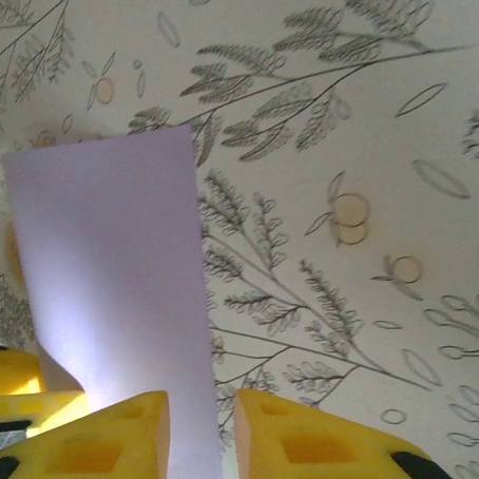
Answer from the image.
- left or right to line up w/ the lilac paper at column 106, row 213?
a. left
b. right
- a
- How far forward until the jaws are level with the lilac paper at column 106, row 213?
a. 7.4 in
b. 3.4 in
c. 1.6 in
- b
